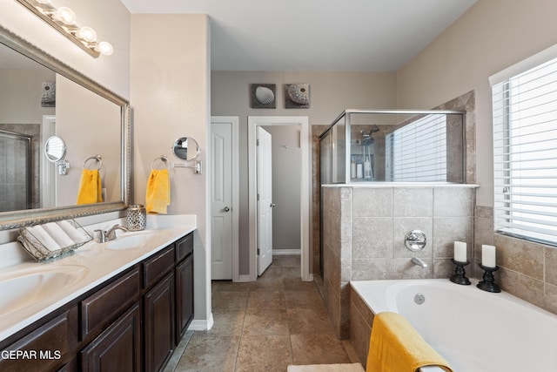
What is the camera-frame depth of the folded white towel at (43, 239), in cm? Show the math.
Opposite edges: (33, 226), (56, 250)
Physical span parallel to the image plane: about 15.8 cm
Apparent span = sqrt((56 - 33)^2 + (250 - 226)^2) = 33 px
Focal length: about 240 px
Depth = focal length * physical span / apparent span = 240 * 15.8 / 33 = 114.9 cm
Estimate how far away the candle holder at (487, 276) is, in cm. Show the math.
Opposite edges: (497, 265), (497, 293)
Physical span parallel to the image plane: about 18.9 cm
Apparent span = 293 - 265 = 28 px
Depth = focal length * physical span / apparent span = 240 * 18.9 / 28 = 162.0 cm
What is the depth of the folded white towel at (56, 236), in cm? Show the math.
Opposite edges: (47, 223), (69, 246)
Physical span parallel to the image plane: about 15.8 cm
Apparent span = sqrt((69 - 47)^2 + (246 - 223)^2) = 32 px
Depth = focal length * physical span / apparent span = 240 * 15.8 / 32 = 118.5 cm
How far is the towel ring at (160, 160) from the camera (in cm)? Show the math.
Opposite edges: (151, 164), (170, 164)
Physical span parallel to the image plane: about 16.2 cm
Apparent span = 170 - 151 = 19 px
Depth = focal length * physical span / apparent span = 240 * 16.2 / 19 = 204.6 cm
